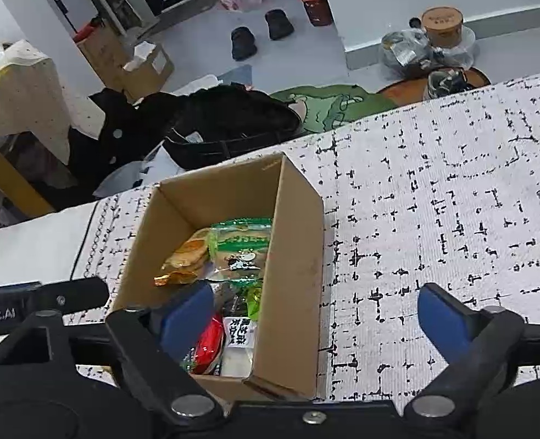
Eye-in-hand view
I want to know how far the spot at pixel (349, 109) is from the camera. Answer in a sentence.
Answer:
Relative to the camera, the spot at pixel (349, 109) sits at a depth of 125.6 cm.
Is the spot at pixel (348, 64) nearer to the camera than the spot at pixel (538, 114), or the other way round? Answer in a sentence.
Answer:
Of the spot at pixel (538, 114) and the spot at pixel (348, 64), the one in front from the camera's view is the spot at pixel (538, 114).
Which has the larger distance to the camera, the spot at pixel (387, 301) or the spot at pixel (223, 180)? Answer in a sentence.
Answer:
As for the spot at pixel (387, 301) and the spot at pixel (223, 180), the farther away is the spot at pixel (223, 180).
I want to know how far the spot at pixel (408, 145) is from the camera. Answer in a sentence.
Answer:
The estimated depth of the spot at pixel (408, 145) from the camera is 42.8 cm.
How far back from the lens is the spot at pixel (127, 225)? Answer in a sentence.
Answer:
The image puts the spot at pixel (127, 225) at a depth of 57.5 cm.
